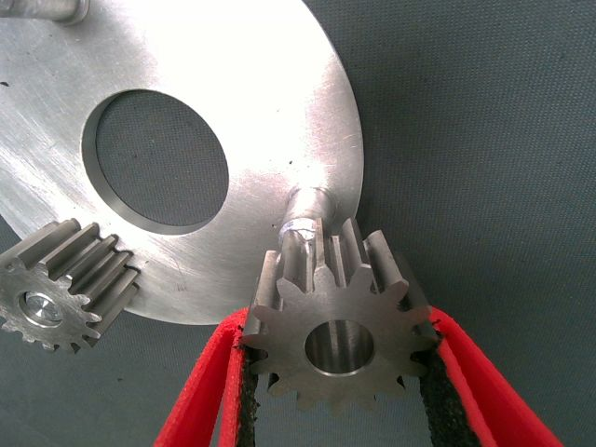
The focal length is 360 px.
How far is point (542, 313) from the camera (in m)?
0.137
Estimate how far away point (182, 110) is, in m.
0.114
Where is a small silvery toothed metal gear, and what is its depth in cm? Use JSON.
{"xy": [67, 283], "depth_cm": 11.0}
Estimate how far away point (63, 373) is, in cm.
18.6
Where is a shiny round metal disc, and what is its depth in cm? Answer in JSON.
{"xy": [255, 65], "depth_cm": 10.0}
